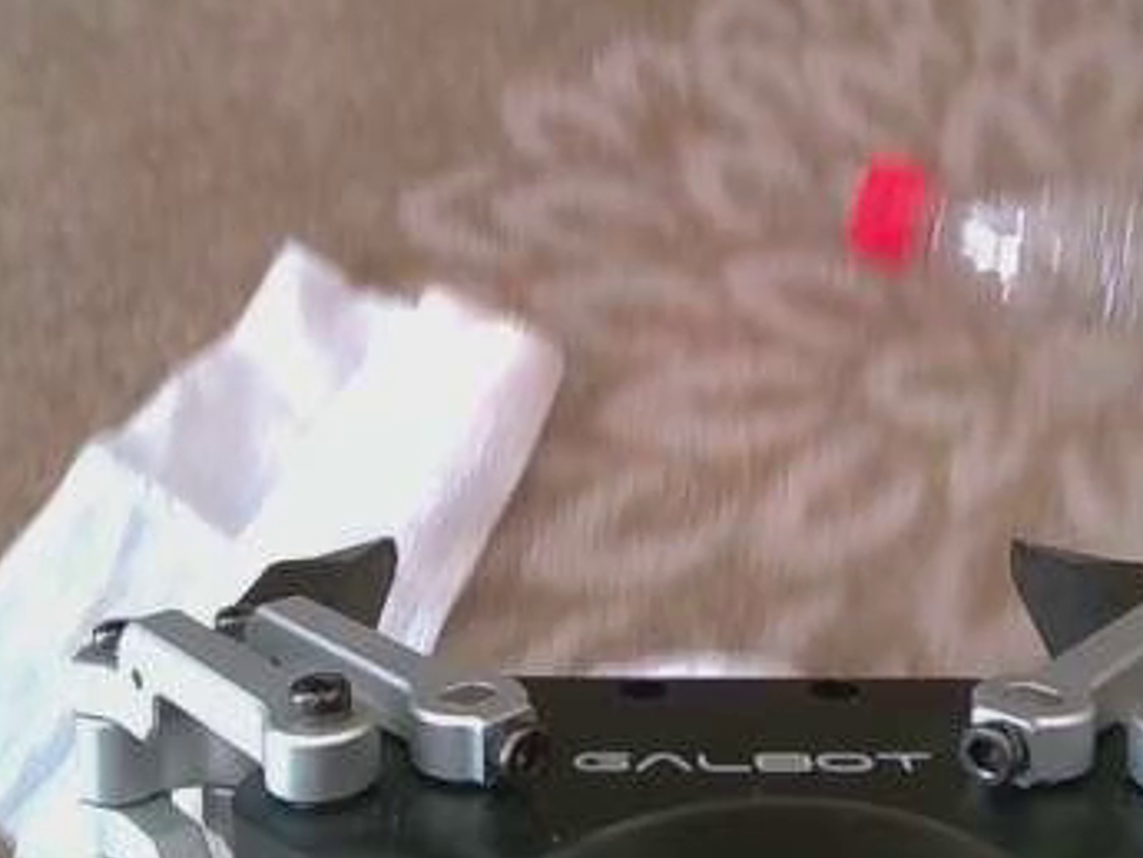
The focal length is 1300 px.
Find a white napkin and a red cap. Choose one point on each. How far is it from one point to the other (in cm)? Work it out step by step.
White napkin: at (352, 415), depth ≈ 38.2 cm
Red cap: at (899, 193), depth ≈ 38.2 cm
Difference in the image plane ≈ 17.4 cm
Depth difference = 38.2 - 38.2 = 0.0 cm
Distance = √(difference in the image plane² + depth difference²) = √(17.4² + 0.0²) = 17.4 cm
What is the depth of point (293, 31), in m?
0.527
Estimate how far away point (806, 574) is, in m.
0.355
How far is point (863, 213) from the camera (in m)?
0.385
